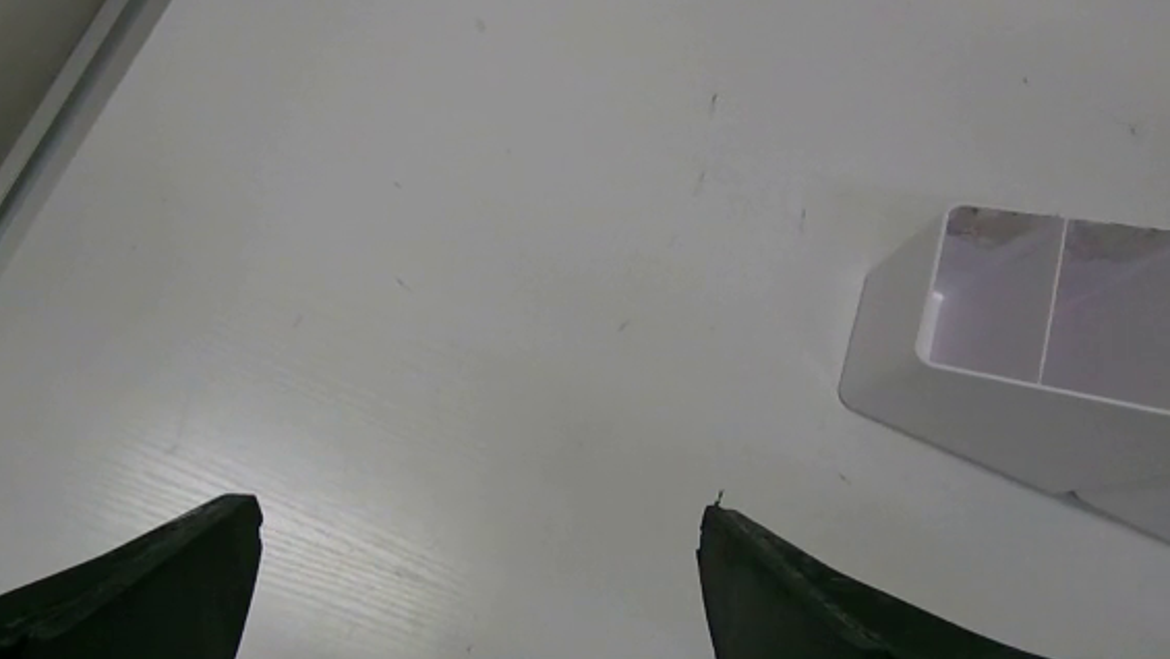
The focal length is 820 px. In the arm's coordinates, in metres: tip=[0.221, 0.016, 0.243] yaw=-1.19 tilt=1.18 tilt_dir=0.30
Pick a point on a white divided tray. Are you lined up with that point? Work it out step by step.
White divided tray: pixel (1011, 345)
Going straight down, the gripper lands at: (396, 609)
Offset right in the image ≈ 0.279 m
Offset up in the image ≈ 0.124 m
Image right, in the arm's axes = (cos(yaw), sin(yaw)) = (cos(-1.19), sin(-1.19)) = (0.372, -0.928)
Image up, in the arm's axes = (-sin(yaw), cos(yaw)) = (0.928, 0.372)
Move = offset right · image right + offset up · image up = 0.279 · (0.372, -0.928) + 0.124 · (0.928, 0.372) = (0.219, -0.213) m
Target = tip + move = (0.221, 0.016) + (0.219, -0.213) = (0.440, -0.197) m
Distance to move = √(0.219² + (-0.213)²) = 0.305 m
Lined up (within 0.02 m)? 0.305 ≥ 0.02, so no
